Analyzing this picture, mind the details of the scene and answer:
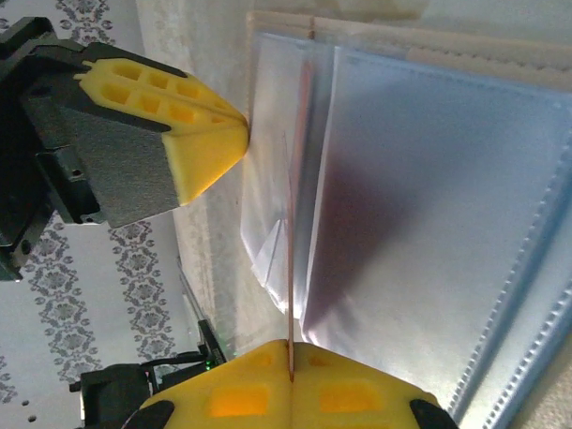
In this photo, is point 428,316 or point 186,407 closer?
point 186,407

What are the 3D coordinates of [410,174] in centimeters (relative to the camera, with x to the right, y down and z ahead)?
(2.9, -0.9, 8.5)

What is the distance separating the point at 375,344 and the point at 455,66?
0.078m

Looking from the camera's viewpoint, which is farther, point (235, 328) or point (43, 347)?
point (43, 347)

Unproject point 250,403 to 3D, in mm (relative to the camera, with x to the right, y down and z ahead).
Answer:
(-7, 37, 71)

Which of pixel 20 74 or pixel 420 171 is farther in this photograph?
pixel 20 74

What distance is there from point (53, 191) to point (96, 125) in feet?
0.144

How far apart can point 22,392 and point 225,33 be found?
738mm

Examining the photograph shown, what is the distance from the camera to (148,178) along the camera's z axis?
0.142 m

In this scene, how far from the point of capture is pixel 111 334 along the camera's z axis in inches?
26.48

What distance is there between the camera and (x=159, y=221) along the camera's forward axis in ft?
2.166

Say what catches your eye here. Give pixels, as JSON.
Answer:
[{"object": "clear pockets", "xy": [437, 209]}]

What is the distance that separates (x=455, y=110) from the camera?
0.072 metres

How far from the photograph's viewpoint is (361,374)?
2.84 inches

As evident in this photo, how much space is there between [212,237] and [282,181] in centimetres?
20.8

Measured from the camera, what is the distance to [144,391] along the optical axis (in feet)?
1.201

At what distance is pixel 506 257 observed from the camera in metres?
0.067

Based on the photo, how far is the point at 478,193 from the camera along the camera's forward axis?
7.0 centimetres
